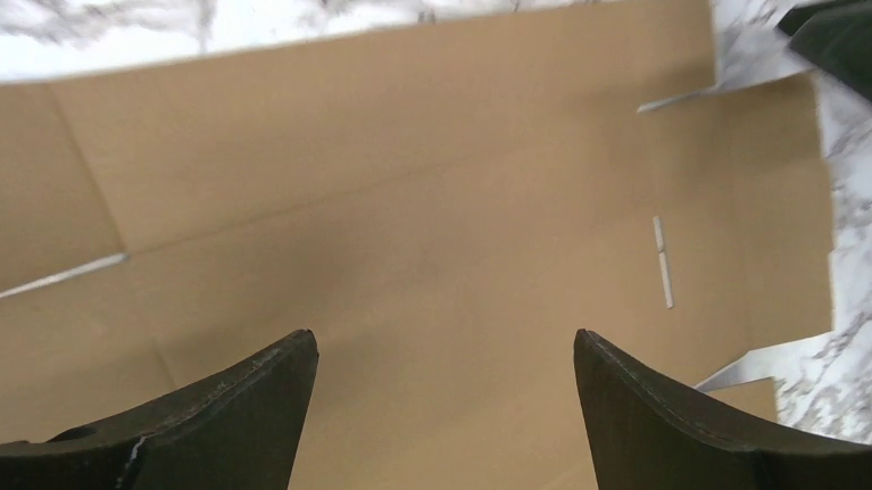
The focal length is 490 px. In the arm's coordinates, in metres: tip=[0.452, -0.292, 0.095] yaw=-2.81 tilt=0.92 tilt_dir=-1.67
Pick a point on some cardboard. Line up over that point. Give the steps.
Cardboard: pixel (397, 188)
Going straight down, the gripper lands at: (367, 312)
Offset right in the picture ≈ 0.013 m
Offset up in the picture ≈ 0.054 m
Picture right, in the arm's axes = (cos(yaw), sin(yaw)) = (cos(-2.81), sin(-2.81)) = (-0.946, -0.326)
Picture up, in the arm's axes = (-sin(yaw), cos(yaw)) = (0.326, -0.946)
Move = offset right × picture right + offset up × picture up = 0.013 × (-0.946, -0.326) + 0.054 × (0.326, -0.946) = (0.005, -0.055) m
Goal = tip + move = (0.452, -0.292) + (0.005, -0.055) = (0.457, -0.347) m
Length of the move = √(0.005² + (-0.055)²) = 0.055 m
Lined up already (within 0.02 m)? 0.055 ≥ 0.02, so no
